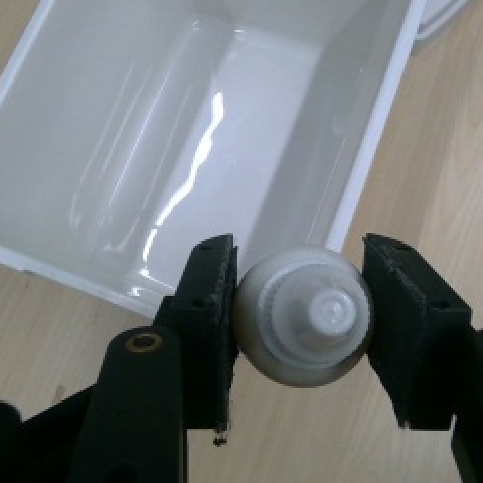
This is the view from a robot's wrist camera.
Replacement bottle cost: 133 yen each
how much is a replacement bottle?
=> 133 yen each
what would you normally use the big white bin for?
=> Storing or holding items
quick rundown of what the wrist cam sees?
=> A black two-finger gripper is holding a small pale bottle, seen from above with its cap facing the camera. Behind it is an empty, glossy white bin on a light wood-look surface. Part of another pale object shows at the top right corner.
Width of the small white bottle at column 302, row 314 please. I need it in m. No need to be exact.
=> About 0.03 metres
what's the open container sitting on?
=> It's sitting on a light wood-grain surface.
